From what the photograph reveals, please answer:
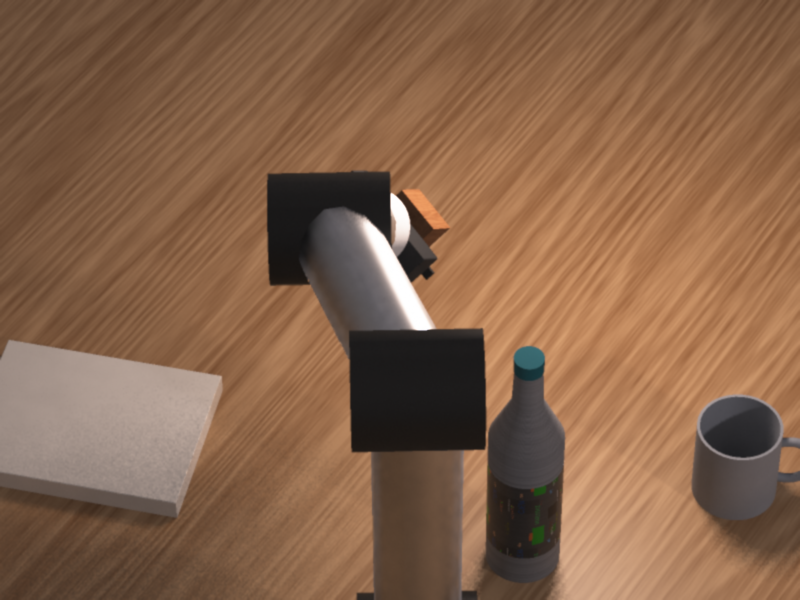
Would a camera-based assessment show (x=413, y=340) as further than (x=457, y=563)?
No

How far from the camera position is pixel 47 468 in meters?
3.321

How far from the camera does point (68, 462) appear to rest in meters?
3.326

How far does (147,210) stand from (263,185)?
136mm

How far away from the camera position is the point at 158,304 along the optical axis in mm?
3512

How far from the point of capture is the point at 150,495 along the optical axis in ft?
10.812

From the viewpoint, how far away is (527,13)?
383.2 cm

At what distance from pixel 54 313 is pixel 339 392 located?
0.335 metres

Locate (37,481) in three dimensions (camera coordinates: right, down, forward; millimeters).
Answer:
(-376, 188, 3315)

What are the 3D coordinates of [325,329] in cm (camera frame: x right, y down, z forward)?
(-8.1, 3.2, 348.5)

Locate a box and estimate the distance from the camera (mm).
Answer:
(101, 427), 3359 mm

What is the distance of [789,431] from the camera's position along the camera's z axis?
338.1cm

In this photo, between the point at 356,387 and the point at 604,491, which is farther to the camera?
the point at 604,491

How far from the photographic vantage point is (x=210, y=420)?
338.9 cm

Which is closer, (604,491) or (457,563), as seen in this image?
(457,563)

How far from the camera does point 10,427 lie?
11.022 feet

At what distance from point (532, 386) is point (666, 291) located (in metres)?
0.498

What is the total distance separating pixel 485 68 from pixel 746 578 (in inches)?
31.55
